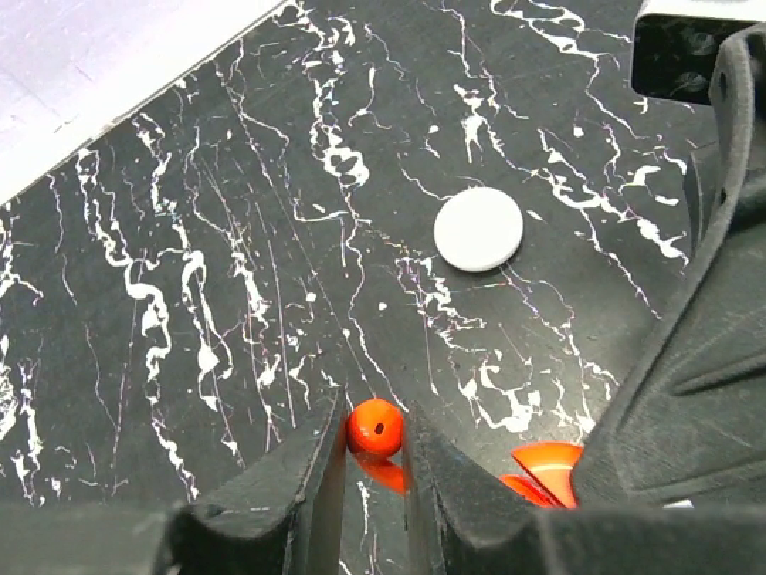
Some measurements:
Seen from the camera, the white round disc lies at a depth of 31.0 cm.
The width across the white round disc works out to 4.9 cm.
